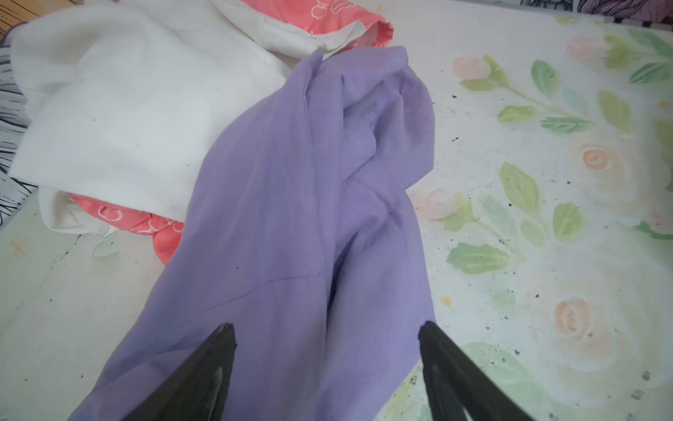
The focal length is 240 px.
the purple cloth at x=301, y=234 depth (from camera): 15 centimeters.
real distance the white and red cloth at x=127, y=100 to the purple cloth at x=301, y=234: 14 centimeters.
